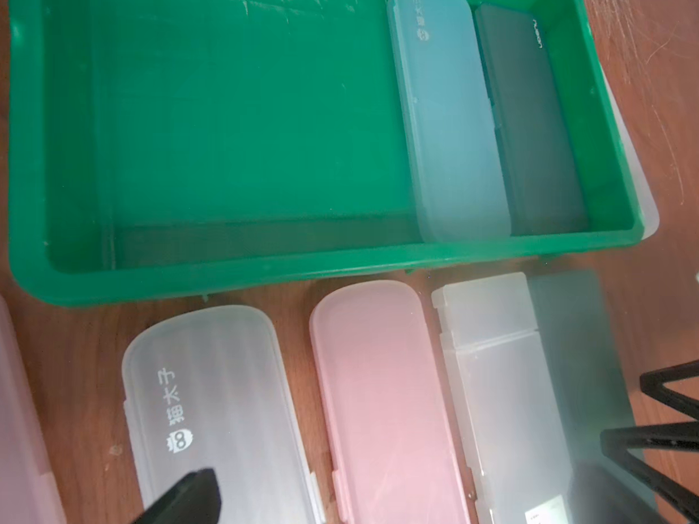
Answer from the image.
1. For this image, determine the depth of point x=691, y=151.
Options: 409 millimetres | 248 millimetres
409 millimetres
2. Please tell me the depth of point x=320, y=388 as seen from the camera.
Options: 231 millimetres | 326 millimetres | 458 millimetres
231 millimetres
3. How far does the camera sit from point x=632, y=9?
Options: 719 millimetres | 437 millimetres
437 millimetres
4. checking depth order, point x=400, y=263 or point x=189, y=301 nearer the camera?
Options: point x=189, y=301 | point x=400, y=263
point x=400, y=263
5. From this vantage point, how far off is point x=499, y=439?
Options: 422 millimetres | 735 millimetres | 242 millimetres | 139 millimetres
242 millimetres
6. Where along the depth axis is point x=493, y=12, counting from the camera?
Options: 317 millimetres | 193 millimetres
317 millimetres
